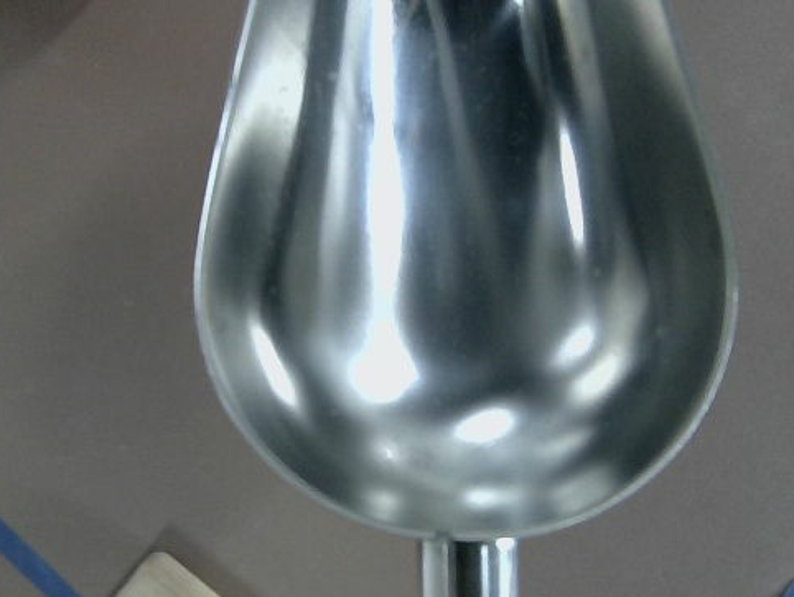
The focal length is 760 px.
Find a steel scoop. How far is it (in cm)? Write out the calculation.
Pixel: (467, 254)
Opposite edges: (208, 369), (723, 369)
Size in pixels = 723 - 208 = 515 px
Physical size ≈ 9.8 cm
Depth = focal length * physical size / size in pixels = 760 * 9.8 / 515 = 14.5 cm
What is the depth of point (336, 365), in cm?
13.7
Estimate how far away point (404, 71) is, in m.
0.145
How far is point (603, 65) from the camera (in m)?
0.151
